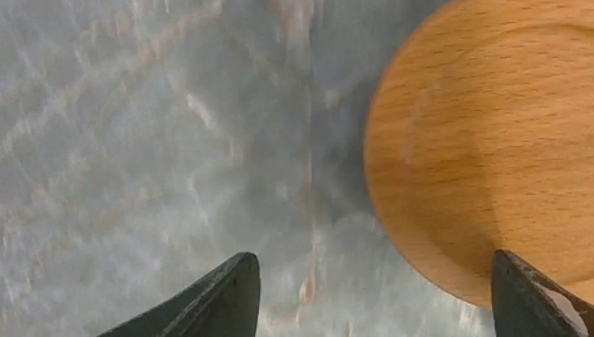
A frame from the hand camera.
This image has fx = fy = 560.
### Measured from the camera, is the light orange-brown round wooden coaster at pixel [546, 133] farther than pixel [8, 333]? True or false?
false

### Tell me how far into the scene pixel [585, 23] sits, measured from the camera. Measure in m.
0.116

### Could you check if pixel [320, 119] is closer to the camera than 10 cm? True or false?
false

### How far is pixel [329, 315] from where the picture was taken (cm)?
17.2

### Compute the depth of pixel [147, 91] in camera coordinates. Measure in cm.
16.3

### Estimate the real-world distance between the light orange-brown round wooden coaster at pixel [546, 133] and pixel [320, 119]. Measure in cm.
5.9

